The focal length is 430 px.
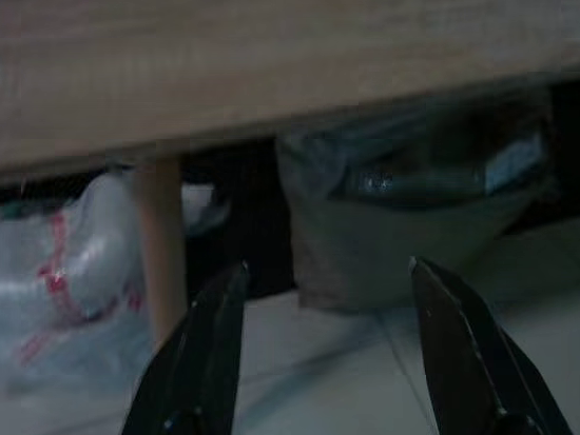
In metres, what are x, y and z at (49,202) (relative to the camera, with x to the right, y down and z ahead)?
(-0.528, -0.032, 0.950)

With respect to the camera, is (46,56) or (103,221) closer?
(46,56)

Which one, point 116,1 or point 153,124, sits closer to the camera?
point 153,124

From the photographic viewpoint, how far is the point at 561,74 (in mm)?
343

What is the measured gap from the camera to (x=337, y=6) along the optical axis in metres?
0.424

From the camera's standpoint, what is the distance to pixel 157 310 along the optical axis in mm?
510

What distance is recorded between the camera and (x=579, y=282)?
3.233 ft

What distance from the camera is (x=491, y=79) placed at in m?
0.332

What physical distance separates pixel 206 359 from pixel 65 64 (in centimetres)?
35.5

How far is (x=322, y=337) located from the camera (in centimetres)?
89.9

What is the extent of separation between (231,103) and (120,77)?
0.097m

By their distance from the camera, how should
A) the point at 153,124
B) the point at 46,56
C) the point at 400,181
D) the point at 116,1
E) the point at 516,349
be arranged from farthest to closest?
the point at 400,181, the point at 116,1, the point at 46,56, the point at 153,124, the point at 516,349

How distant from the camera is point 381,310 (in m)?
0.941

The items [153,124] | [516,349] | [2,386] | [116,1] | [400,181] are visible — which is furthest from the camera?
[2,386]

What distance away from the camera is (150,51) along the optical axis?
366mm

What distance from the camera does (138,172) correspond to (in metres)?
0.415

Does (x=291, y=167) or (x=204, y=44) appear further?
(x=291, y=167)

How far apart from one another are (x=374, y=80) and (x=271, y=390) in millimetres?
666

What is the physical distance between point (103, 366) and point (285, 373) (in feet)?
1.122

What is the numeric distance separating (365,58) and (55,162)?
0.245 m

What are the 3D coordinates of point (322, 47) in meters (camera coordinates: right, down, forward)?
(0.028, -0.144, 0.367)

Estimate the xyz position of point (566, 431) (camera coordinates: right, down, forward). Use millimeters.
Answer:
(41, 32, 63)

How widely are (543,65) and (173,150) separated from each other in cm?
29.8
